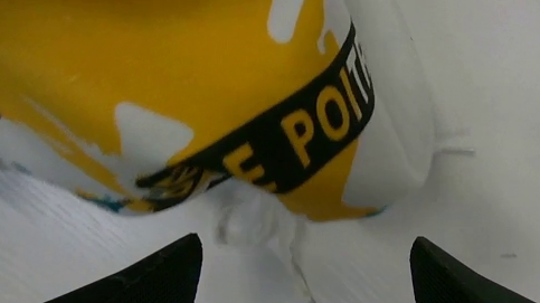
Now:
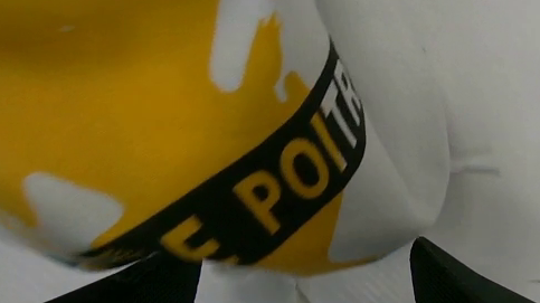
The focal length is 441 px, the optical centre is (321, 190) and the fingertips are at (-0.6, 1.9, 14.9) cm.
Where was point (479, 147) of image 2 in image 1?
[455, 129]
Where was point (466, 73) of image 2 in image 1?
[445, 64]
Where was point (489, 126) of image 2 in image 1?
[464, 112]
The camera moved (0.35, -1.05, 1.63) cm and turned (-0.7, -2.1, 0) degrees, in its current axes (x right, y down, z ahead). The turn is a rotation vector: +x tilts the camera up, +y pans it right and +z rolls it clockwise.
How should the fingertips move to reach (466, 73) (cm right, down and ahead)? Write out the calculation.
Same point in image 1: (445, 64)
Lens distortion: small
Without the rotation = (445, 64) rotated by (0.7, 2.1, 0) degrees = (463, 57)
Shift in y = 57 - 73 = -16 px
Pixels from centre = 57 - 190 = -133 px
Depth = (focal length × move down - pixels from centre × move ahead) / shift = (441 × (-1.05) - (-133) × 1.63) / (-16) = (-463.05 - (-216.79)) / (-16) = -246.26 / (-16) = 15.4 cm
Right of the camera = (x - centre x) × depth / focal length = (466 - 321) × 15.4 / 441 = 5.1 cm
Down from the camera = (y - centre y) × depth / focal length = (73 - 190) × 15.4 / 441 = -4.1 cm
Offset = (right, down, depth) - fingertips = (5.1, -4.1, 15.4) - (-0.6, 1.9, 14.9) = (5.7, -6.0, 0.5) cm
Between the fingers? no
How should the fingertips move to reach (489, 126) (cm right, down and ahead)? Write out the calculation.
Same point in image 1: (464, 112)
Lens distortion: small
Without the rotation = (464, 112) rotated by (0.7, 2.1, 0) degrees = (482, 105)
Shift in y = 105 - 126 = -21 px
Pixels from centre = 105 - 190 = -85 px
Depth = (focal length × move down - pixels from centre × move ahead) / shift = (441 × (-1.05) - (-85) × 1.63) / (-21) = (-463.05 - (-138.55)) / (-21) = -324.5 / (-21) = 15.5 cm
Right of the camera = (x - centre x) × depth / focal length = (489 - 321) × 15.5 / 441 = 5.9 cm
Down from the camera = (y - centre y) × depth / focal length = (126 - 190) × 15.5 / 441 = -2.2 cm
Offset = (right, down, depth) - fingertips = (5.9, -2.2, 15.5) - (-0.6, 1.9, 14.9) = (6.5, -4.1, 0.6) cm
Between the fingers? no
